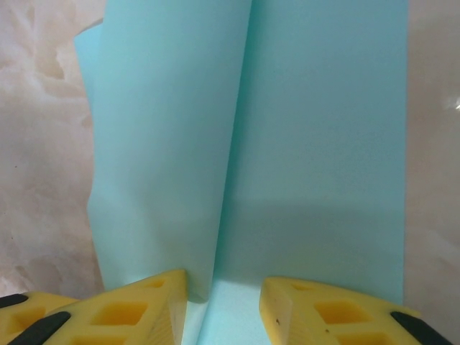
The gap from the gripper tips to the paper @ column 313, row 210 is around 40 millimeters.
